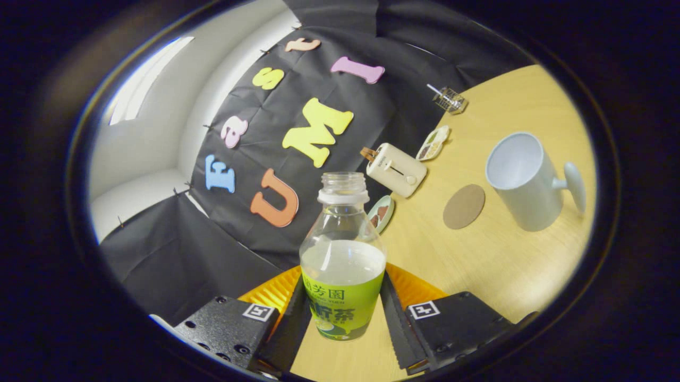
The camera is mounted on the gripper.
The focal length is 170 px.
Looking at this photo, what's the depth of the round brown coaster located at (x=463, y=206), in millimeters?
268 millimeters.
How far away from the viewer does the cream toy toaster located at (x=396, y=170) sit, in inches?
19.9 inches.
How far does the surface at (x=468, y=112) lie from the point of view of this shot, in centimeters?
43.3 centimeters.
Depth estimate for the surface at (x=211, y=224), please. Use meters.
0.870 meters.
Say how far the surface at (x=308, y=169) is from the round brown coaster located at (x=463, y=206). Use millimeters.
750 millimeters.
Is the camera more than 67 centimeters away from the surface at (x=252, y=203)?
Yes.
